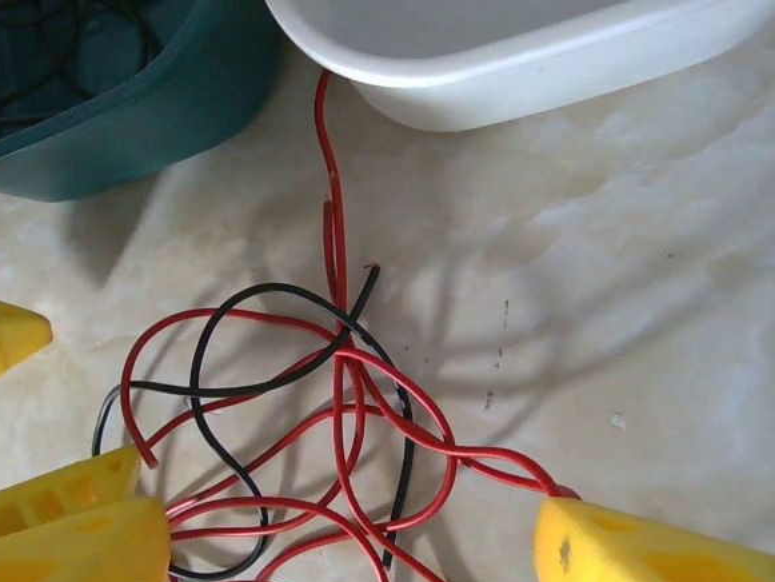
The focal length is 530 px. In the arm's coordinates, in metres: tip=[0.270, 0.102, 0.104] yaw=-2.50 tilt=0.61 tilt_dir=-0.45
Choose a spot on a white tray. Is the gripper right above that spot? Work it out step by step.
White tray: at (452, 66)
Going straight down, the gripper lands at: (424, 455)
Offset right in the image ≈ 0.018 m
Offset up in the image ≈ 0.098 m
Image right, in the arm's axes = (cos(yaw), sin(yaw)) = (cos(-2.50), sin(-2.50)) = (-0.801, -0.598)
Image up, in the arm's axes = (-sin(yaw), cos(yaw)) = (0.598, -0.801)
Move = offset right × image right + offset up × image up = 0.018 × (-0.801, -0.598) + 0.098 × (0.598, -0.801) = (0.044, -0.089) m
Target = tip + move = (0.270, 0.102) + (0.044, -0.089) = (0.314, 0.013) m
Length of the move = √(0.044² + (-0.089)²) = 0.099 m
Lined up (within 0.02 m)? 0.099 ≥ 0.02, so no
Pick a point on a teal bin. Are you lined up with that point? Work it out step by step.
Teal bin: at (198, 94)
Going straight down, the gripper lands at: (424, 455)
Offset right in the image ≈ -0.064 m
Offset up in the image ≈ 0.115 m
Image right, in the arm's axes = (cos(yaw), sin(yaw)) = (cos(-2.50), sin(-2.50)) = (-0.801, -0.598)
Image up, in the arm's axes = (-sin(yaw), cos(yaw)) = (0.598, -0.801)
Move = offset right × image right + offset up × image up = -0.064 × (-0.801, -0.598) + 0.115 × (0.598, -0.801) = (0.120, -0.054) m
Target = tip + move = (0.270, 0.102) + (0.120, -0.054) = (0.390, 0.048) m
Length of the move = √(0.120² + (-0.054)²) = 0.132 m
Lined up (within 0.02 m)? 0.132 ≥ 0.02, so no
